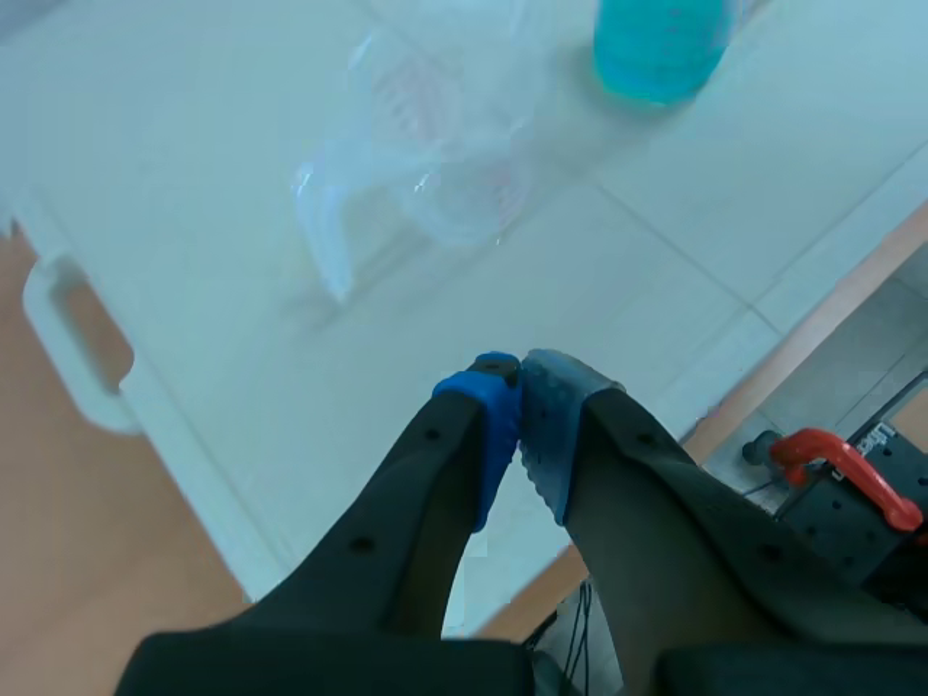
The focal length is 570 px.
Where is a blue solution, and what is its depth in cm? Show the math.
Location: (659, 50)
Edge pixels: (593, 52), (722, 52)
Apparent span = 722 - 593 = 129 px
Actual span ≈ 7.2 cm
Distance from the camera = focal length * actual span / apparent span = 570 * 7.2 / 129 = 31.8 cm
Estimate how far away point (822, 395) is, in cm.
116.1
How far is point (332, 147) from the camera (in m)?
0.348
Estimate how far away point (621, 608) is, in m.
0.091
